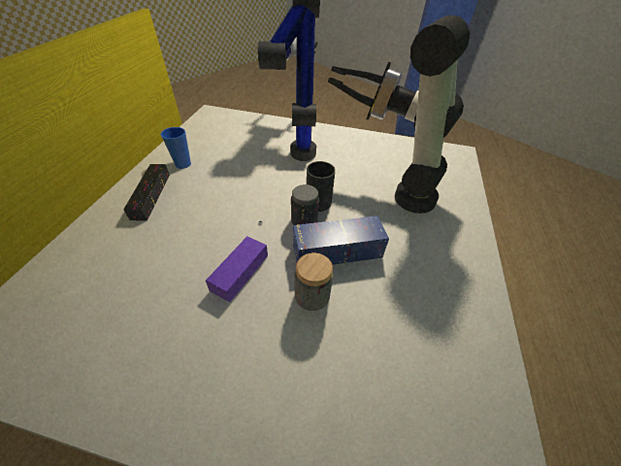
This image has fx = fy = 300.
Looking through the camera, the box at (147, 192) is about 77.1 centimeters away.
Checking the mug at (321, 183) against the block at (237, 269), the one with less depth is the block.
Along the camera's viewing axis, the jar at (313, 282) is 53.2 centimeters out.
A string stretched from the block at (237, 269) to the jar at (313, 282) would measure 17.8 centimeters.
